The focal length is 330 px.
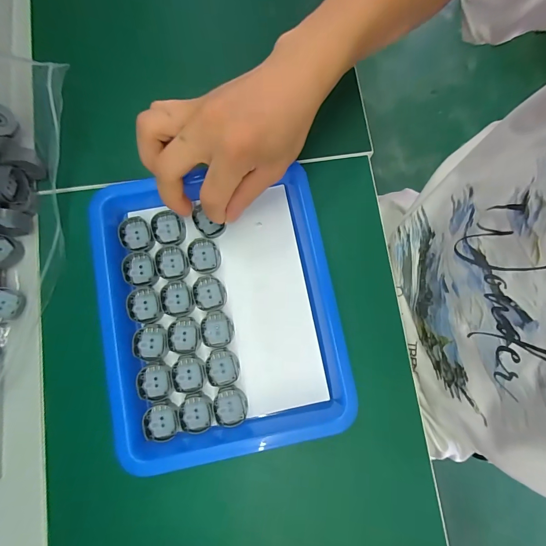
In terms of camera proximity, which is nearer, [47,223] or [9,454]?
[9,454]

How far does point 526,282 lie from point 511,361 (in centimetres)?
5.9

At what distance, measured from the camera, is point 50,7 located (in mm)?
487

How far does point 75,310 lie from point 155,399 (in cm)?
10.7

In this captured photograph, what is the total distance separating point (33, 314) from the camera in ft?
0.88

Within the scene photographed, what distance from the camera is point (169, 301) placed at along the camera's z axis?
260 millimetres

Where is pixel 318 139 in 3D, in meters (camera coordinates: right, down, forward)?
(0.041, -0.119, 0.290)

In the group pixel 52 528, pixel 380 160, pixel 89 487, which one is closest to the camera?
pixel 52 528

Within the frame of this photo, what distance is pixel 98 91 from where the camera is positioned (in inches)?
24.41

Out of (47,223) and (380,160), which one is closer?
(47,223)

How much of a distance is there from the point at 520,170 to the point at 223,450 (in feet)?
0.95

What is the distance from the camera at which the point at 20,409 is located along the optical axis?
0.823 ft

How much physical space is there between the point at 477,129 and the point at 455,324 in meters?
1.17

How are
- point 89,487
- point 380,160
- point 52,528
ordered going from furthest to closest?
point 380,160 > point 89,487 > point 52,528

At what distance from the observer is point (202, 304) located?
0.856 ft

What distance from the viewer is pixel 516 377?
23.0 centimetres

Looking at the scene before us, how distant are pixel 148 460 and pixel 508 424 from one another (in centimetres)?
25.7

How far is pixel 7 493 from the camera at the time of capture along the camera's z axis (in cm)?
24.2

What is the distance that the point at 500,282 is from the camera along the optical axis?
23.4cm

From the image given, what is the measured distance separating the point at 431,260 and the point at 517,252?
9.4 centimetres

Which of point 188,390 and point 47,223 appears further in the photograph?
point 47,223

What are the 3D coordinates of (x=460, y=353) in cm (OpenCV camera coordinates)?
(15.8, 6.8, 27.5)

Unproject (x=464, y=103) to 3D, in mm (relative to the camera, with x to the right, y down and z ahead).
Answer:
(652, -575, 1110)
